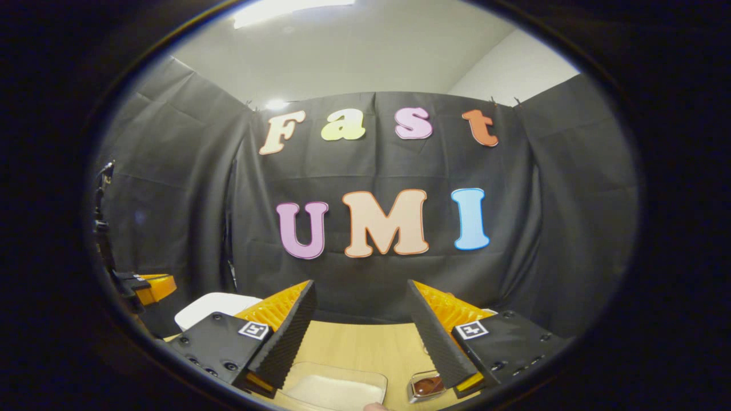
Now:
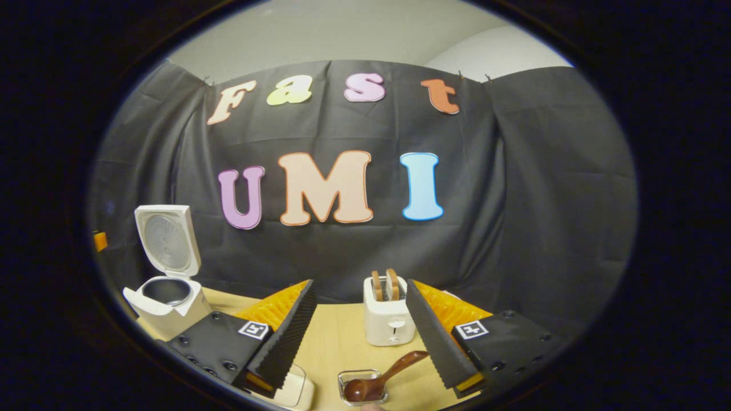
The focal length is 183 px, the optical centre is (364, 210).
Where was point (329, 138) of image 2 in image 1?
[387, 176]
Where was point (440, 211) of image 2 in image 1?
[486, 241]
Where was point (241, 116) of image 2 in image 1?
[297, 149]
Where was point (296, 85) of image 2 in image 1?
[348, 120]
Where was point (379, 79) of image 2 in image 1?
[424, 113]
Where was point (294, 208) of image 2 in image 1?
[358, 242]
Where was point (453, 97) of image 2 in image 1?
[491, 128]
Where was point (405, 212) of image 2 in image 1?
[457, 243]
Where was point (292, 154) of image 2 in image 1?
[355, 193]
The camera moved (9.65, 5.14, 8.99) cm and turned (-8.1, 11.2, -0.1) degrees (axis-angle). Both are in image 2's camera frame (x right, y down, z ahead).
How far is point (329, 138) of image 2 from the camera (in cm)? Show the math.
In image 1: (387, 176)
Lens distortion: too large to triangulate
Depth ≈ 70.9 cm
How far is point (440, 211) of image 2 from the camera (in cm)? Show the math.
In image 1: (486, 241)
Lens distortion: too large to triangulate
Depth ≈ 71.8 cm
